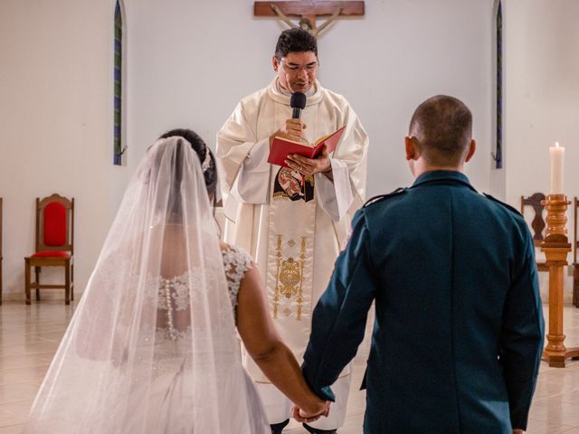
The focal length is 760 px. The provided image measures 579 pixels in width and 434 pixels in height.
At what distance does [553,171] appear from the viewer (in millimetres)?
4938

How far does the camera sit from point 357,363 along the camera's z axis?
5609mm

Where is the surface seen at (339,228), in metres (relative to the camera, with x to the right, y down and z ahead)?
(0.24, 0.05, 3.69)

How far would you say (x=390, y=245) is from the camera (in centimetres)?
180

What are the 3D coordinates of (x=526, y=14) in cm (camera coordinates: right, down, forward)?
(281, -241, 907)

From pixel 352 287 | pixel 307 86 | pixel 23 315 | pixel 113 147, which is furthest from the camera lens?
pixel 113 147

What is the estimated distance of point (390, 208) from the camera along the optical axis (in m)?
1.83

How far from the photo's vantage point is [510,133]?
907 centimetres

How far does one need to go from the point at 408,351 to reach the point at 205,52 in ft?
27.7

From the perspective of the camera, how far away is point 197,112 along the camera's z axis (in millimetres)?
9734

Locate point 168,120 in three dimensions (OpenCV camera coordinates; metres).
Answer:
(-1.54, -1.23, 9.77)

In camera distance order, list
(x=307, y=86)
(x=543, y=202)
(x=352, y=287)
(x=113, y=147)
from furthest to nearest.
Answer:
1. (x=113, y=147)
2. (x=543, y=202)
3. (x=307, y=86)
4. (x=352, y=287)

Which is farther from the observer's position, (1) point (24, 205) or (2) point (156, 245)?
(1) point (24, 205)

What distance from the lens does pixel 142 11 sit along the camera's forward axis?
31.9ft

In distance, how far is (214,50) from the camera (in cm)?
978

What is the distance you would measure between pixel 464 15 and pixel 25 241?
6.10 meters

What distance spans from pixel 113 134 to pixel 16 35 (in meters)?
1.61

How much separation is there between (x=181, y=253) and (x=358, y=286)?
1.62ft

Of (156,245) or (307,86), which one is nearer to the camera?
(156,245)

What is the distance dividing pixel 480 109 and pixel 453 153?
320 inches

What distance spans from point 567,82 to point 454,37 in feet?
5.00

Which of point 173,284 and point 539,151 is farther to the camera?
point 539,151

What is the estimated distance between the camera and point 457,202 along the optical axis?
1.82 m
